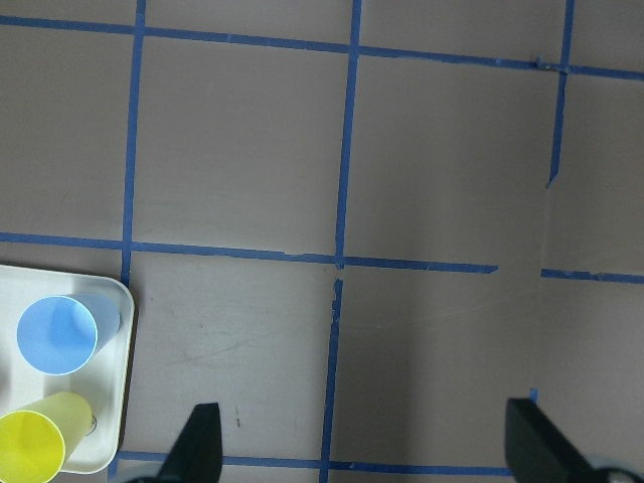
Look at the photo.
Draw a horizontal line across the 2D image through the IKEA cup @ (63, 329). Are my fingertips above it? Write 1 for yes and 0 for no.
0.
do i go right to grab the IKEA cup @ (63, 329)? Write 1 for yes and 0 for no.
0
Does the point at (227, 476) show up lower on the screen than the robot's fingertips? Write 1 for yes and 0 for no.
1.
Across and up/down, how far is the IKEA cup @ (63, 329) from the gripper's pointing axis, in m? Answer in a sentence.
The alignment correction needed for the IKEA cup @ (63, 329) in gripper coordinates is 0.28 m to the left and 0.06 m down.
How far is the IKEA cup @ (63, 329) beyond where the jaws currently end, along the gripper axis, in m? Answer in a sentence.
The gripper's remaining advance to be level with the IKEA cup @ (63, 329) is 0.30 m.
